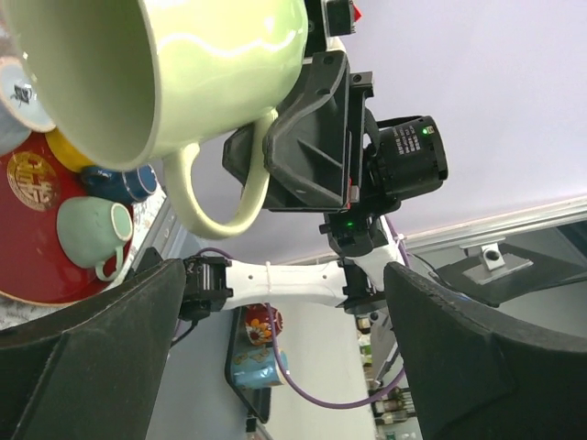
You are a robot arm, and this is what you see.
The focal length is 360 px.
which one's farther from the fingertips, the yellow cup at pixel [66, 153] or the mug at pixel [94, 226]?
The yellow cup.
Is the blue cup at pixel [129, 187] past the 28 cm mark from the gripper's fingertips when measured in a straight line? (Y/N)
Y.
